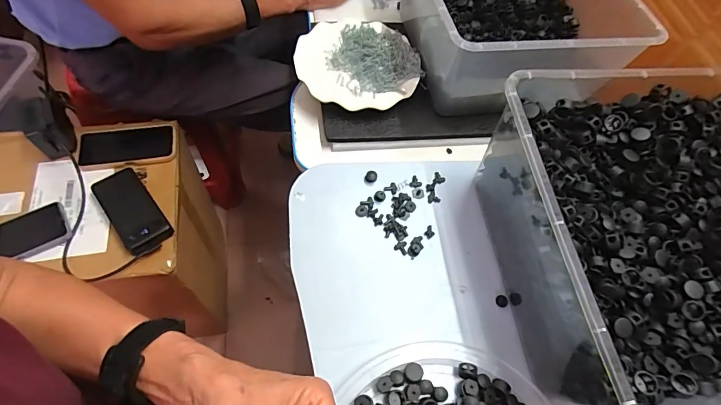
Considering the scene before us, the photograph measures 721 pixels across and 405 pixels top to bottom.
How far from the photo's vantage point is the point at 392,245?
0.425m

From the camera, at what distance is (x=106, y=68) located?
67.7 cm

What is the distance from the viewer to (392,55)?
1.956ft

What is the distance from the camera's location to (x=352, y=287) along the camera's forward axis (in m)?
0.404

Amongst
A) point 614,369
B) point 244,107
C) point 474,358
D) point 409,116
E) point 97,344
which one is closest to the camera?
point 614,369

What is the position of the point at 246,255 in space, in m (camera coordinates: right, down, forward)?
(-0.322, 0.150, 1.129)

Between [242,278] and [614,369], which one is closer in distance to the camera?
[614,369]

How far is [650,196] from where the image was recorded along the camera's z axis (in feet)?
1.248

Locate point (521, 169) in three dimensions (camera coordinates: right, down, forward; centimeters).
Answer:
(19.0, -3.9, 47.0)

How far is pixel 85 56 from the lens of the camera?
0.663 meters

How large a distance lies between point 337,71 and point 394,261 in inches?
12.81

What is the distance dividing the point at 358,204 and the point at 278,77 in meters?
0.436

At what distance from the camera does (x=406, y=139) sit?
22.29 inches

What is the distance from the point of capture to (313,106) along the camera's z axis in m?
0.576

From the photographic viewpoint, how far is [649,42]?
1.684ft

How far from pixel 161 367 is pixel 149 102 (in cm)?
60.4

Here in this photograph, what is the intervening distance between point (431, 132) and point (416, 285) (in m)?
0.251

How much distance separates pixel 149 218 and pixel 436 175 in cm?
48.3

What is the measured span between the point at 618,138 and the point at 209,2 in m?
0.571

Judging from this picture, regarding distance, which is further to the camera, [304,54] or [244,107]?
[244,107]

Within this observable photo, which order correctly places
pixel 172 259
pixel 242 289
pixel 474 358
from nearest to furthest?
pixel 474 358 → pixel 172 259 → pixel 242 289

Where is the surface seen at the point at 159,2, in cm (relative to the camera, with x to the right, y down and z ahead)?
(-28.2, -28.0, 56.8)

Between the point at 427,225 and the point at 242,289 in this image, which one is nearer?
the point at 427,225
